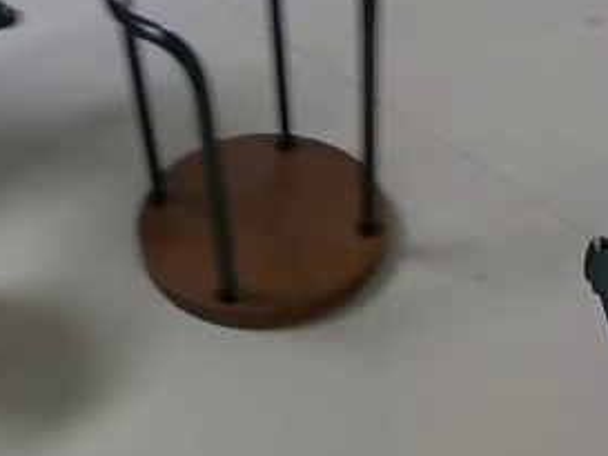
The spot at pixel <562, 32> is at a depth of 18 in.
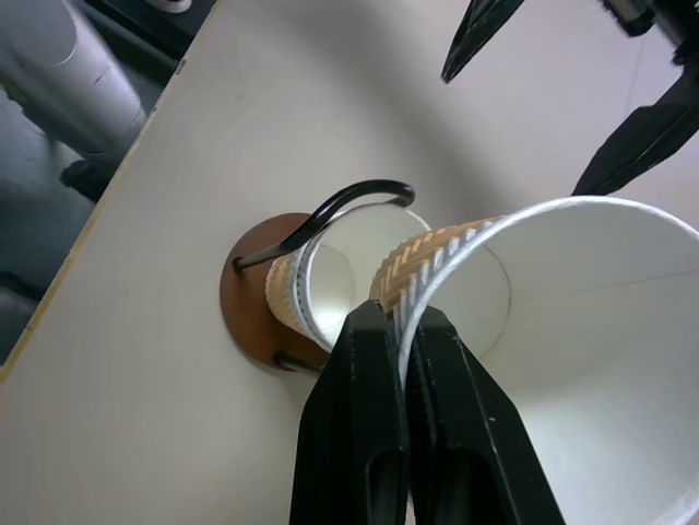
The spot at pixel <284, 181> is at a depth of 12 in.
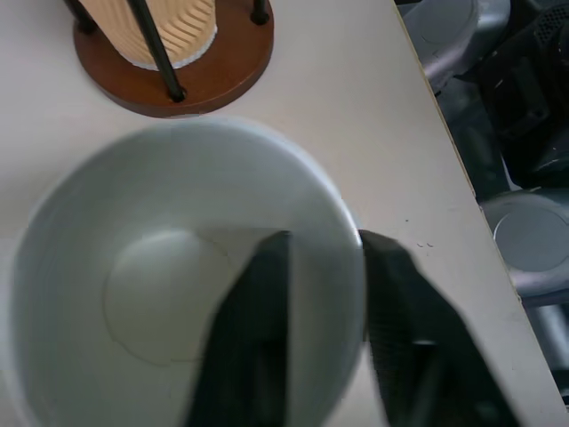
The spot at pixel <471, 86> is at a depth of 14 in.
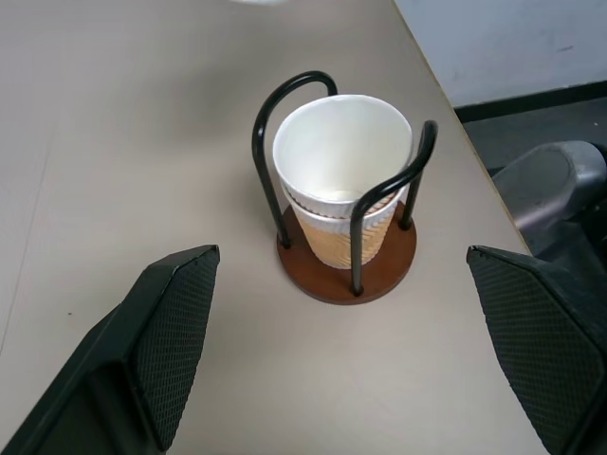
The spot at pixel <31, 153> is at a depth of 15 in.
